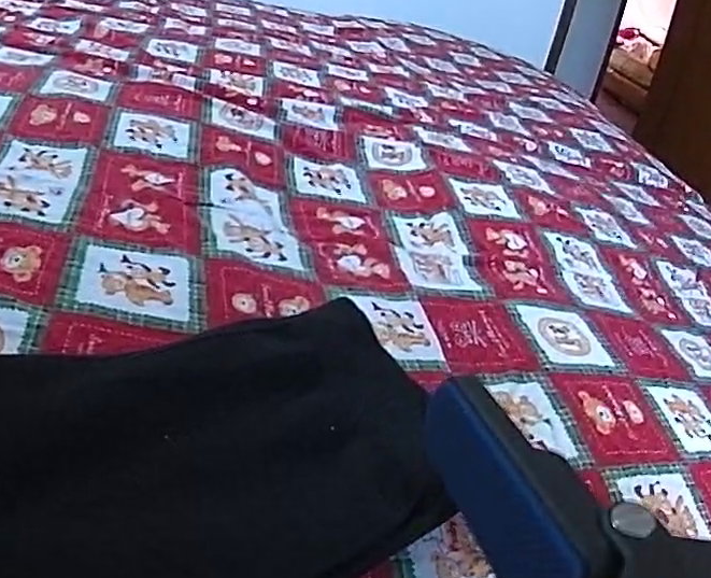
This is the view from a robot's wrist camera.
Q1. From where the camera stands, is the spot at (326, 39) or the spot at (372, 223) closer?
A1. the spot at (372, 223)

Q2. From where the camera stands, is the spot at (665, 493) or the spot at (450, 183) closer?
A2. the spot at (665, 493)

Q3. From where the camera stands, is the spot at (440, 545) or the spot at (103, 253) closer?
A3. the spot at (440, 545)

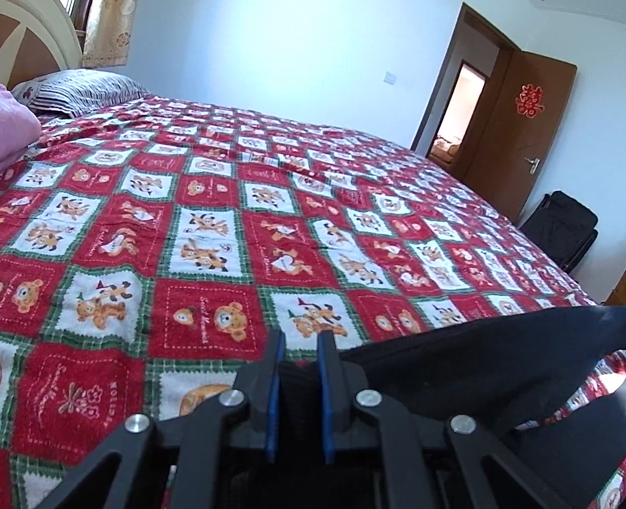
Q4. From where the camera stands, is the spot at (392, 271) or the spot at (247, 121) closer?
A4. the spot at (392, 271)

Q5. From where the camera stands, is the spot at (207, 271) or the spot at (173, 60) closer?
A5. the spot at (207, 271)

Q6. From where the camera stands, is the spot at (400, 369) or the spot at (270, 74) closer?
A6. the spot at (400, 369)

